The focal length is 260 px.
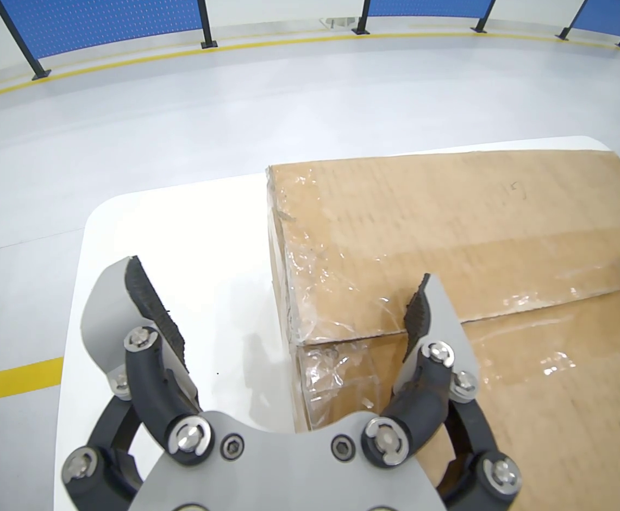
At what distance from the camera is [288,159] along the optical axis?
1441 mm

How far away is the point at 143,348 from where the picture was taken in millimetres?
72

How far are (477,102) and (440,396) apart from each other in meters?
2.525

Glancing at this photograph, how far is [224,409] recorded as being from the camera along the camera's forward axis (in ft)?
0.735

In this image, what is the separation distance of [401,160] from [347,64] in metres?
2.447

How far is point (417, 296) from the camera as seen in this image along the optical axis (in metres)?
0.115

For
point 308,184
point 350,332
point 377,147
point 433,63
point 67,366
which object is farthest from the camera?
point 433,63

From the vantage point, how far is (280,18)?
226.1 cm

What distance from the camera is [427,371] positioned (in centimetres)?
8.0

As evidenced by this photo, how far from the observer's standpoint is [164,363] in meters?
0.073

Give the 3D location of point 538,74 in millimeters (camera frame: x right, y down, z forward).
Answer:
(2117, -1676, 2423)

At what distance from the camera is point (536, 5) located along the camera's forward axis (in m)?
2.772

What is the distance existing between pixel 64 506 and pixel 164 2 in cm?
292.9

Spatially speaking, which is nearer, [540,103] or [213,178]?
[213,178]

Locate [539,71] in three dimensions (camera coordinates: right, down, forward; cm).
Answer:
(217.8, -174.7, 247.5)

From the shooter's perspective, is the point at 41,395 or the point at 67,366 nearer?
the point at 67,366

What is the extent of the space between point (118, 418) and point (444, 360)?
10.3 centimetres

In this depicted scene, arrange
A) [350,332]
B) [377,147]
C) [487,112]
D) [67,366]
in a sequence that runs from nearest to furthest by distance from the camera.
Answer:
[350,332] → [67,366] → [377,147] → [487,112]

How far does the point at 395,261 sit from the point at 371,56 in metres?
2.747

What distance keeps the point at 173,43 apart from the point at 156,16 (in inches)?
8.50

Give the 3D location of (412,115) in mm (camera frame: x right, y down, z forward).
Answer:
(677, -926, 1782)

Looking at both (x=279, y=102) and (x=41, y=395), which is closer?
(x=41, y=395)

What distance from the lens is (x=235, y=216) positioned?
346 mm
